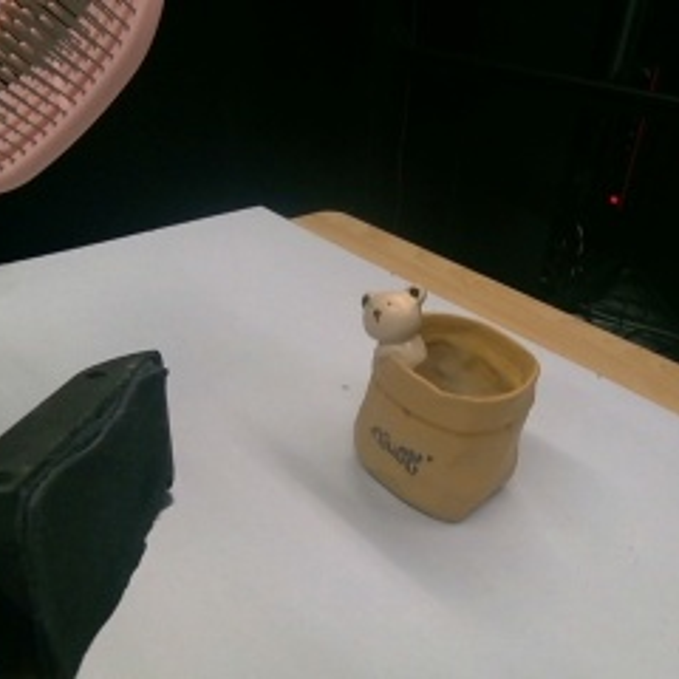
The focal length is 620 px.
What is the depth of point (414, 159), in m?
1.523
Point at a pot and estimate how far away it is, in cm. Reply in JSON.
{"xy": [445, 414], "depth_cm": 26.7}
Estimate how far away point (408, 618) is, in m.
0.255
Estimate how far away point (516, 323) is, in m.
0.513
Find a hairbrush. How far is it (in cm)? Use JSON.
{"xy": [9, 86], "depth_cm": 21.6}
